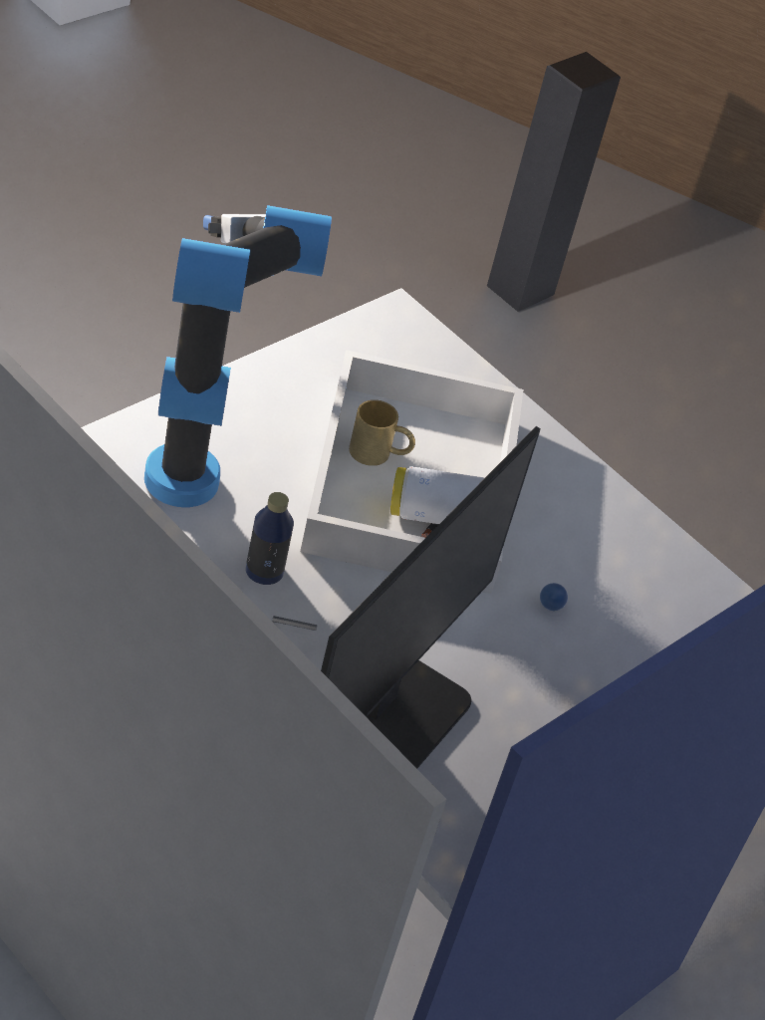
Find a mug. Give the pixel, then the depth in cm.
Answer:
[377,433], 311.3 cm

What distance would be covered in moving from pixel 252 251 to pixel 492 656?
2.276ft

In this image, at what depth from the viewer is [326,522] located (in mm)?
2956

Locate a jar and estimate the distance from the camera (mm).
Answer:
[428, 493], 3023 mm

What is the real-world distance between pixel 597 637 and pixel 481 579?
245 mm

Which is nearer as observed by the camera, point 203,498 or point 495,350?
point 203,498

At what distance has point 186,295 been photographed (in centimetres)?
274.3

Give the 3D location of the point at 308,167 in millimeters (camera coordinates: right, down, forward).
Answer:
(-198, -913, 5255)

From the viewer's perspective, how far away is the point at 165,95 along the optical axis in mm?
5373

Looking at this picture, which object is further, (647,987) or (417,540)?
(647,987)

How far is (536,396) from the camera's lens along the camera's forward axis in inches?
187.62

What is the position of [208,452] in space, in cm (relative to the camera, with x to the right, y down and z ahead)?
(-27.1, -8.9, 307.3)

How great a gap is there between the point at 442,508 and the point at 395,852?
80.6 cm

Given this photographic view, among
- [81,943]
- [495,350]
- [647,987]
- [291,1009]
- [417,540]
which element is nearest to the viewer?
[291,1009]

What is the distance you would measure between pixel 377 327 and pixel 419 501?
19.51 inches

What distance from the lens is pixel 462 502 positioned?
2.573 meters

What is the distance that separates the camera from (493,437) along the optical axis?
3.261 metres

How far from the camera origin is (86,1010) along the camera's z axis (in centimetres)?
331.1

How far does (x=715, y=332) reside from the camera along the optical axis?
506.7 centimetres
